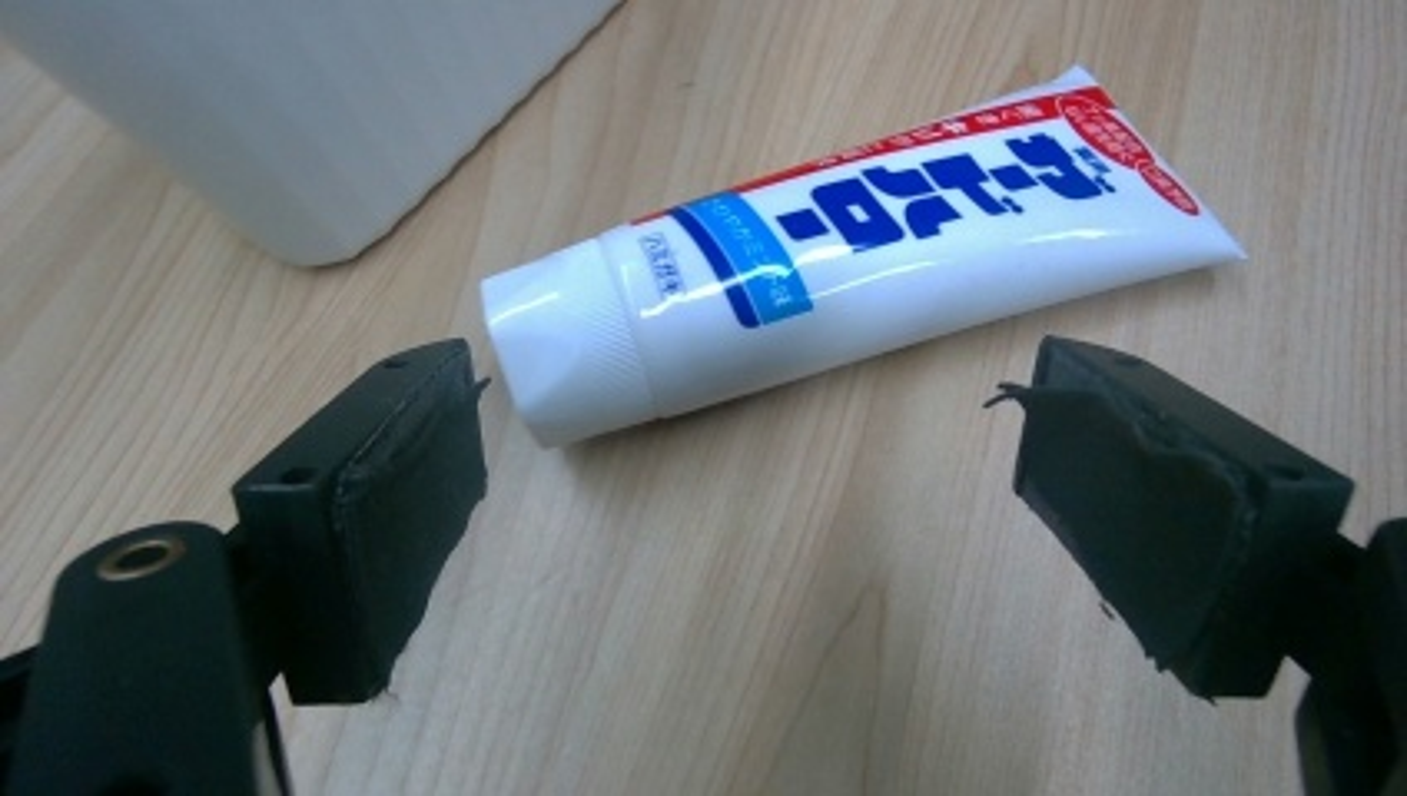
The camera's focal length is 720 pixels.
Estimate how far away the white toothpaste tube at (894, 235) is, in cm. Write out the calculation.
True span ≈ 14.7 cm
Edge pixels: (497, 346), (1159, 162)
Span in the image = √((1159 − 497)² + (346 − 162)²) = 687 px
Depth = focal length × true span / span in the image = 720 × 14.7 / 687 = 15.4 cm
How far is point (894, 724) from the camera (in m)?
0.13
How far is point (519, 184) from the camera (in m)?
0.19
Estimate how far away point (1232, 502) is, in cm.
6.5
